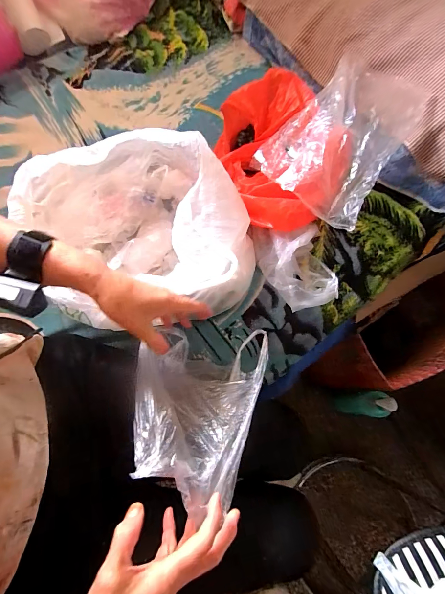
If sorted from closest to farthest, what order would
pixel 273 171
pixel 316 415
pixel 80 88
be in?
pixel 273 171, pixel 80 88, pixel 316 415

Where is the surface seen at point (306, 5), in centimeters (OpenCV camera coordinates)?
(16.8, -58.2, 59.8)

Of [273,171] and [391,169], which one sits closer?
[273,171]

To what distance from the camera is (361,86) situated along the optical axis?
1.688 ft

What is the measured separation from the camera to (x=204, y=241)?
434 millimetres

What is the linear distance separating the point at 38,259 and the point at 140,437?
23.0 centimetres

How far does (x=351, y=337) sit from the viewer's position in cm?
60.2

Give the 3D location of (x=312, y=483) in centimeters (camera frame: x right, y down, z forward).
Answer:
(26.0, 53.9, 86.9)

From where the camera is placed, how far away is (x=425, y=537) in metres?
0.46

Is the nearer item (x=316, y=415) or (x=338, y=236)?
(x=338, y=236)

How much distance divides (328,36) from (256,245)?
447 millimetres

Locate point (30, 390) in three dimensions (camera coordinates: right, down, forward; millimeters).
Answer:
(-228, 111, 356)

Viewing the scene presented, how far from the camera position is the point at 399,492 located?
2.681ft

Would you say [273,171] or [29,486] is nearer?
[29,486]

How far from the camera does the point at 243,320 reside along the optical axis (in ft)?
1.77

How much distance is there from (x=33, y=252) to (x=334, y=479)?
0.95 metres

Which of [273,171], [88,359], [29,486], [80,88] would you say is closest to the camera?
[29,486]

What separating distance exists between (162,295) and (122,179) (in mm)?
267

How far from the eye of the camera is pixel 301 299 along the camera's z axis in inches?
19.02

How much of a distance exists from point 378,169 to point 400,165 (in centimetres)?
13.5

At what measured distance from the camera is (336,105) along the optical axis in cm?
50.6

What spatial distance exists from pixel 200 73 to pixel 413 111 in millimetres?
462

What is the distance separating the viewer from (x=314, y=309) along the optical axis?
1.802ft
